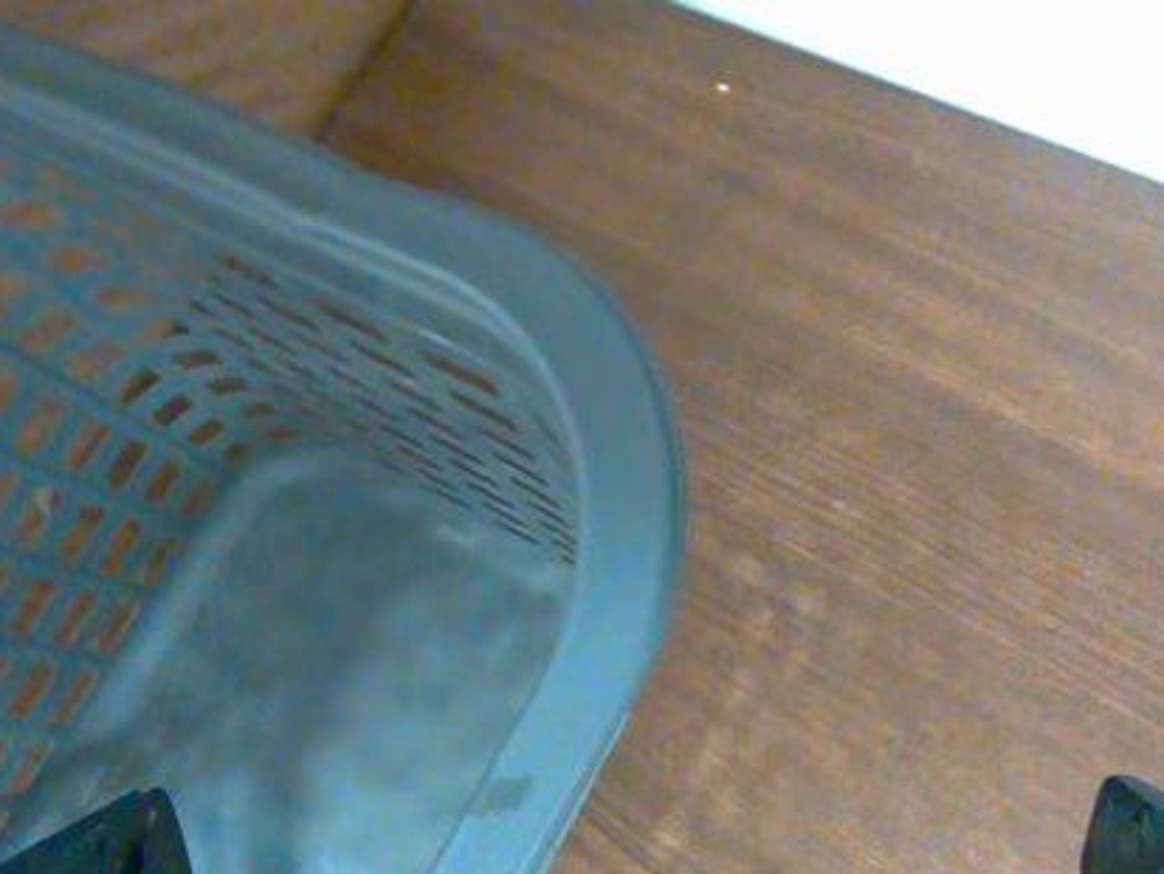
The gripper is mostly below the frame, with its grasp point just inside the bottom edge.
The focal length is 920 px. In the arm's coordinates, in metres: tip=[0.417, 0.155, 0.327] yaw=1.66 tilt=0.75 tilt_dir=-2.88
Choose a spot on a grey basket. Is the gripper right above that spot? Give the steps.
Grey basket: pixel (111, 322)
Going straight down, the gripper lands at: (756, 792)
Gap right in the picture ≈ -0.243 m
Gap up in the picture ≈ 0.176 m
Picture right, in the arm's axes = (cos(yaw), sin(yaw)) = (cos(1.66), sin(1.66)) = (-0.089, 0.996)
Picture up, in the arm's axes = (-sin(yaw), cos(yaw)) = (-0.996, -0.089)
Move = gap right * picture right + gap up * picture up = -0.243 * (-0.089, 0.996) + 0.176 * (-0.996, -0.089) = (-0.154, -0.258) m
Goal = tip + move = (0.417, 0.155) + (-0.154, -0.258) = (0.263, -0.103) m
Length of the move = sqrt((-0.154)^2 + (-0.258)^2) = 0.300 m
Lined up (within 0.02 m)? 0.300 >= 0.02, so no
